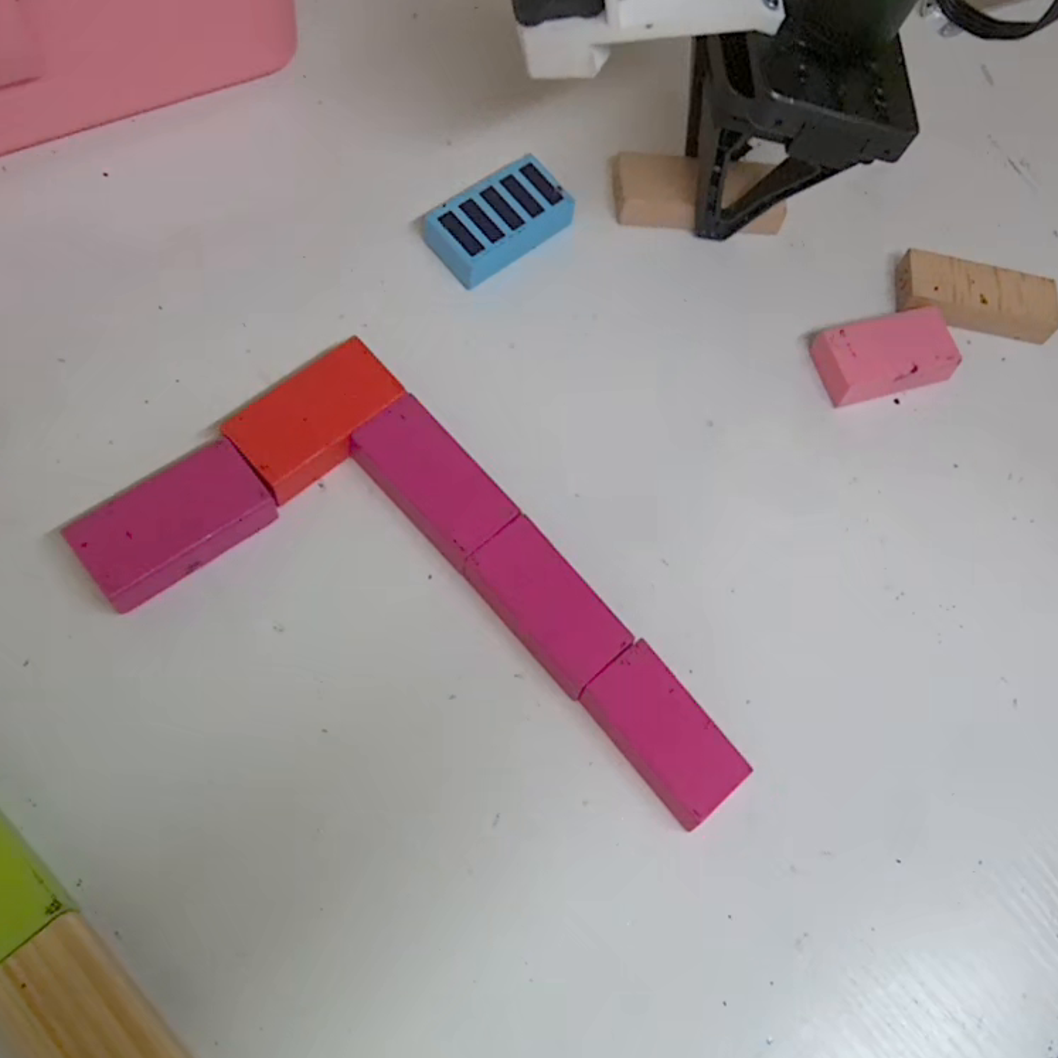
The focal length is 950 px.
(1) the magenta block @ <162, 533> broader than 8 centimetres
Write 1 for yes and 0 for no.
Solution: 0
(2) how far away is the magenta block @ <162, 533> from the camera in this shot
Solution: Maybe 0.309 metres.
